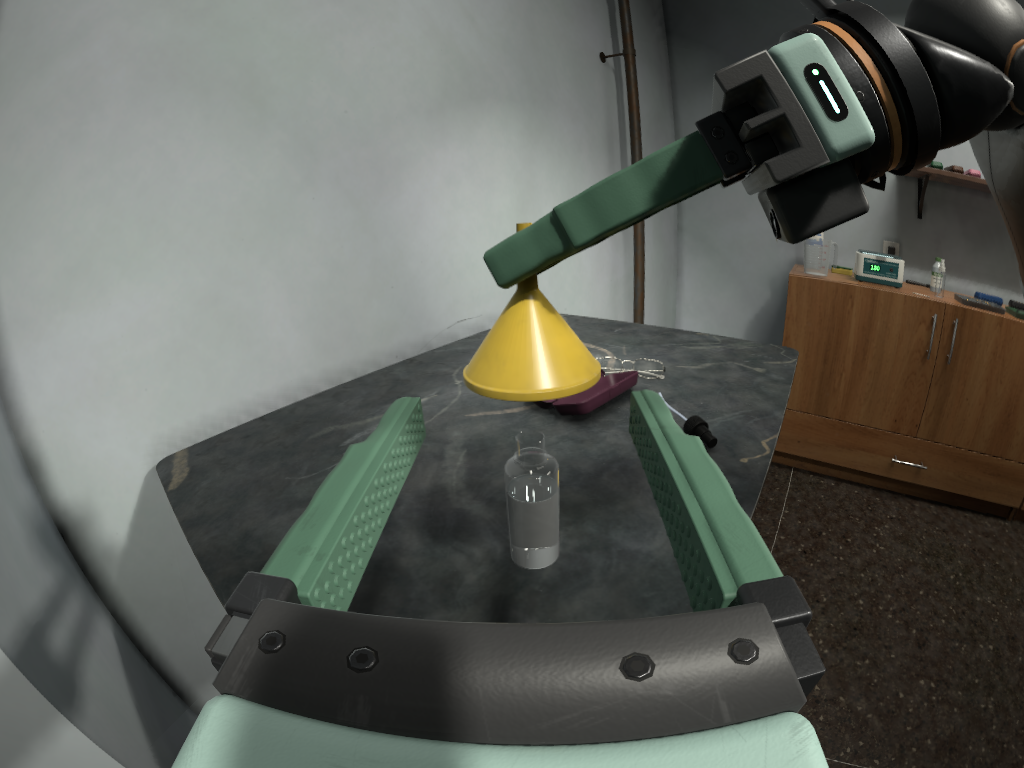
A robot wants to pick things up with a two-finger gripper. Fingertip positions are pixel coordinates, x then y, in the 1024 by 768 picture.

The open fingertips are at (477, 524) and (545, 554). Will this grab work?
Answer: No

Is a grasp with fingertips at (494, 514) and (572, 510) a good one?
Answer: Yes

